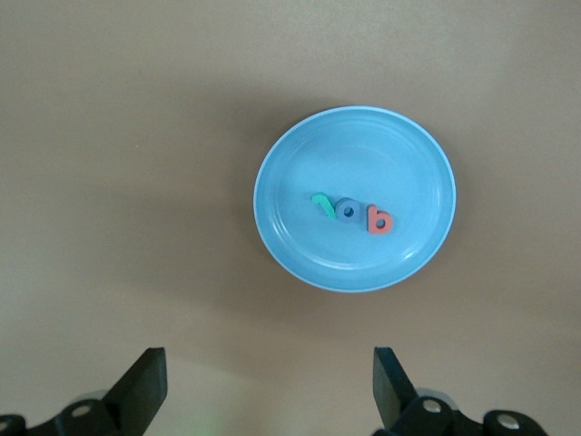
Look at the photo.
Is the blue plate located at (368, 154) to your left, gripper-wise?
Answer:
no
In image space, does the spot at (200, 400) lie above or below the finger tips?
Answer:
below
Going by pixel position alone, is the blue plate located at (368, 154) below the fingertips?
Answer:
no
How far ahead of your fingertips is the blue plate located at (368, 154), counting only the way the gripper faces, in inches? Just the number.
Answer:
7.6
